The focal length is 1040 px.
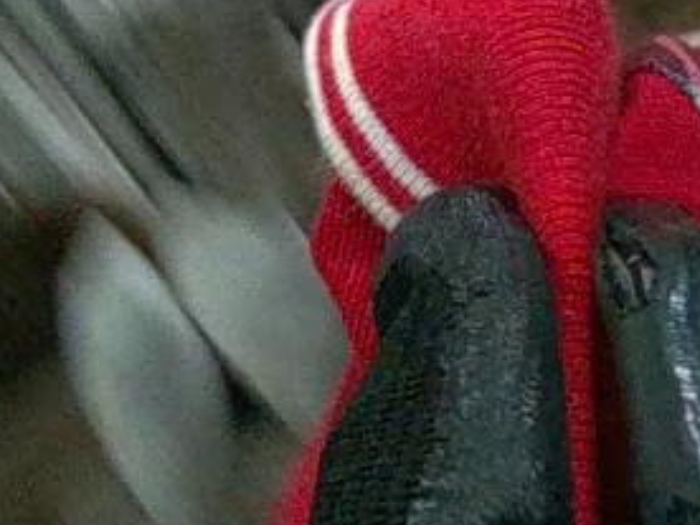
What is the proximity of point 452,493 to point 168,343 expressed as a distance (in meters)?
1.025

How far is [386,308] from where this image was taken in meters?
0.078

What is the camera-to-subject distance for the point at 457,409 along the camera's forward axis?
0.213 ft

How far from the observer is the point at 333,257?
0.121 meters

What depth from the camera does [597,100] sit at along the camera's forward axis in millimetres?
89

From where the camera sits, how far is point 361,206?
0.370 ft

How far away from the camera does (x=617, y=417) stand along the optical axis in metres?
0.071

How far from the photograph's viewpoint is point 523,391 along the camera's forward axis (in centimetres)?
6.6

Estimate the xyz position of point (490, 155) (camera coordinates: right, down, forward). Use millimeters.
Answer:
(13, -10, 94)

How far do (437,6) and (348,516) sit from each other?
0.204 feet

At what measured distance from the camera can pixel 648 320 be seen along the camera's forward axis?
0.070 meters

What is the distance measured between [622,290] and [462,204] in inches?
0.57

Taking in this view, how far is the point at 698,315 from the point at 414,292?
20mm

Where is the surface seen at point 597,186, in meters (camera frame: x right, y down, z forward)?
(0.021, -0.006, 0.083)

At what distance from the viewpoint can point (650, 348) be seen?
0.068m

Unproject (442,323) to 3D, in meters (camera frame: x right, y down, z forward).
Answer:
(0.006, 0.004, 0.070)
